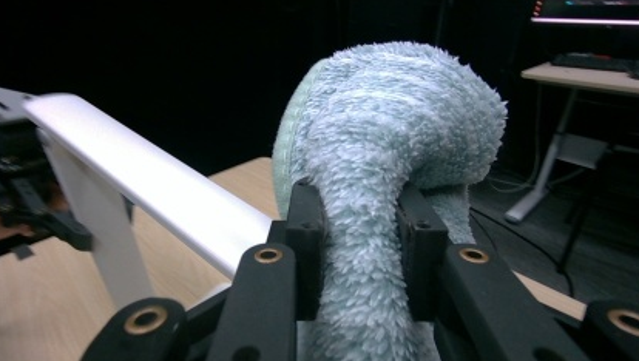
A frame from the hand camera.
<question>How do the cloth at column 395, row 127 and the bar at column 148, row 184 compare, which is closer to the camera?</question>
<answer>The cloth</answer>
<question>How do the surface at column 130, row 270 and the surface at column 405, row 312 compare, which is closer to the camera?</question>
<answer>The surface at column 405, row 312</answer>
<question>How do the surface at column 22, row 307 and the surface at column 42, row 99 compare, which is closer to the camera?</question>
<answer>The surface at column 42, row 99</answer>
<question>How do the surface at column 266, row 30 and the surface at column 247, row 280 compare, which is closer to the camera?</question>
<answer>The surface at column 247, row 280</answer>
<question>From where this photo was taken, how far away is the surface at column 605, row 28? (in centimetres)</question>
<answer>153.1 cm</answer>
